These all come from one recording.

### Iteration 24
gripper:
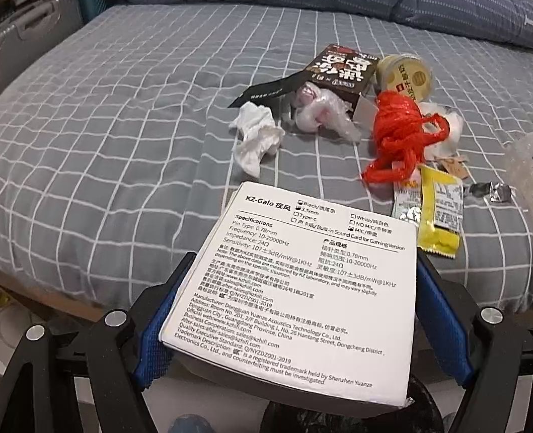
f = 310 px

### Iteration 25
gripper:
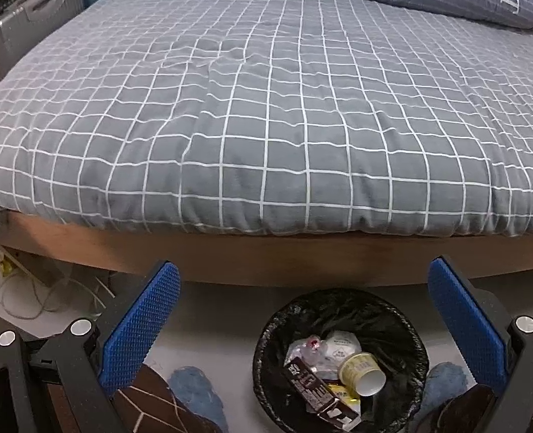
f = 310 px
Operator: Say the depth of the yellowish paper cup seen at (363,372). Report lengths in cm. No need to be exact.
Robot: approximately 53 centimeters
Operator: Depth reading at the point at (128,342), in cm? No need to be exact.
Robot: approximately 8 centimeters
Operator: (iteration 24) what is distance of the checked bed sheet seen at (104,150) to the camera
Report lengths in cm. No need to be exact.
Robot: approximately 35 centimeters
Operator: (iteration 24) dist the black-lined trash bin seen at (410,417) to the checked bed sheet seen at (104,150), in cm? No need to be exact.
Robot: approximately 62 centimeters
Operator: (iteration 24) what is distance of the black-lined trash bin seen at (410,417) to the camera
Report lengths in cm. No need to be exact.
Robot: approximately 40 centimeters
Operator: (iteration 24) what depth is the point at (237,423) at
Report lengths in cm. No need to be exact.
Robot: approximately 60 centimeters
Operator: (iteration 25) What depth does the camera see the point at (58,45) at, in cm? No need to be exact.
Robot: approximately 56 centimeters
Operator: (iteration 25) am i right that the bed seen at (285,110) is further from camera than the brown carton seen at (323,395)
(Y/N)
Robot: N
